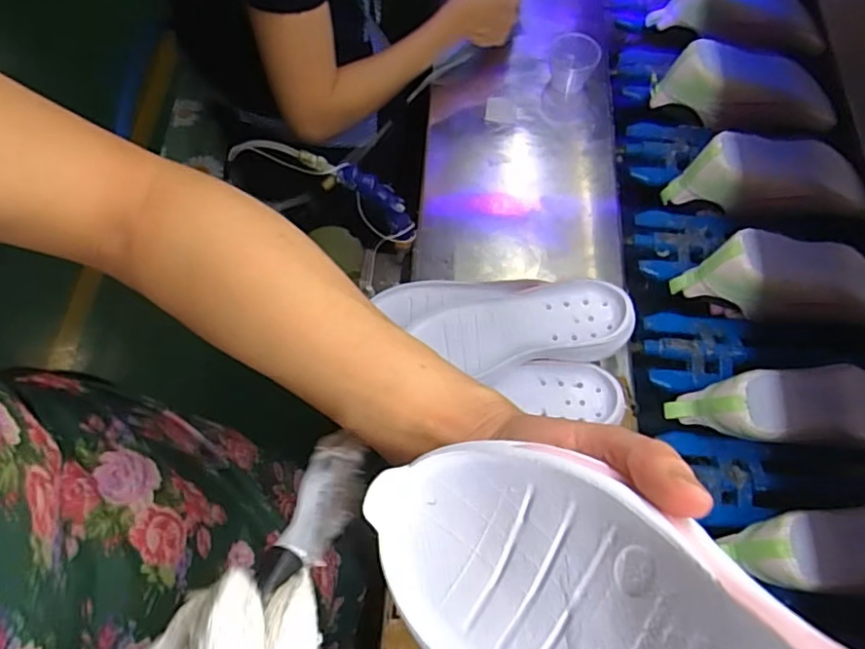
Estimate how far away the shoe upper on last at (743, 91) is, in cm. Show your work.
Opposite edges: (661, 78), (837, 118)
Physical size: about 21.3 cm
Size in pixels = sqrt((837 - 661)^2 + (118 - 78)^2) = 180 px
Focal length: about 600 px
Depth = focal length * physical size / size in pixels = 600 * 21.3 / 180 = 71.0 cm
